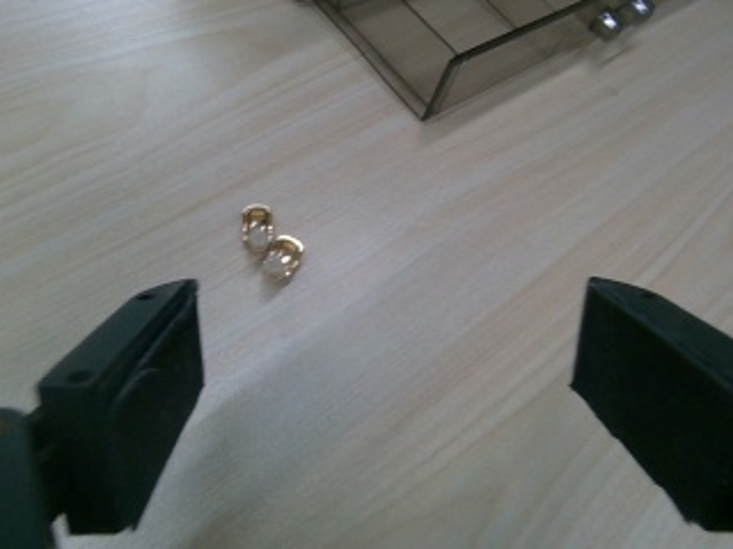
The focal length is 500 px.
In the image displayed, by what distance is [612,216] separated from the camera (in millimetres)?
191

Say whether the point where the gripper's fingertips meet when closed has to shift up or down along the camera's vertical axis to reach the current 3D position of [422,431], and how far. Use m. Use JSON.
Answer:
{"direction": "down", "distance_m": 0.037}

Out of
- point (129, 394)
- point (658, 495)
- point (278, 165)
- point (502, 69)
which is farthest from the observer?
point (502, 69)

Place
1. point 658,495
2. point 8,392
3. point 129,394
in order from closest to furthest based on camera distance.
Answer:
point 129,394 → point 8,392 → point 658,495

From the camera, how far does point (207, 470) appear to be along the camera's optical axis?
4.88 inches

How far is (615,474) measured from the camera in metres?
0.144

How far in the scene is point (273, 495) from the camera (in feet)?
0.408

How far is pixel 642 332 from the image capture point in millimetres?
80

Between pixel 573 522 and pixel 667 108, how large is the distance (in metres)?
0.186

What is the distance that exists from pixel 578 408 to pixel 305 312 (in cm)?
8.7

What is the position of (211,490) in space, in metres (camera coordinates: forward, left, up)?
(0.122, 0.039, -0.054)

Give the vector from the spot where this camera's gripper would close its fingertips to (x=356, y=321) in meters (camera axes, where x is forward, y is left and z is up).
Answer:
(0.038, 0.008, -0.008)

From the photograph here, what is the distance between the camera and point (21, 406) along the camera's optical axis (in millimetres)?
122

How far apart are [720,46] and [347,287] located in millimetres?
244

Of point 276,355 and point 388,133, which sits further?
point 388,133

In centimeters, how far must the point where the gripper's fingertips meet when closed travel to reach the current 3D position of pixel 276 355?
4.5

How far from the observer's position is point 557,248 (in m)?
0.178

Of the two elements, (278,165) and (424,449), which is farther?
(278,165)

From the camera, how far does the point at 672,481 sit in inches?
2.97

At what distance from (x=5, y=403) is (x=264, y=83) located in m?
0.137

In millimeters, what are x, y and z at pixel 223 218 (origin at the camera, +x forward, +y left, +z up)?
(158, 46, 18)

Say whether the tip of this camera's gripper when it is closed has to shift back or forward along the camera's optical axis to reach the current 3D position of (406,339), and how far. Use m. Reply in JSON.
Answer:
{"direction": "forward", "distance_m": 0.038}

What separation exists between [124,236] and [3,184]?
43mm

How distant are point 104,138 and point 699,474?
0.588 ft

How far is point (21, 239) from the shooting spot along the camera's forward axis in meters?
0.141

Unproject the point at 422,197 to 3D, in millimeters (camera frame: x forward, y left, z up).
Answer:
(177, -20, 27)

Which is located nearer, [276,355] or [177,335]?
[177,335]
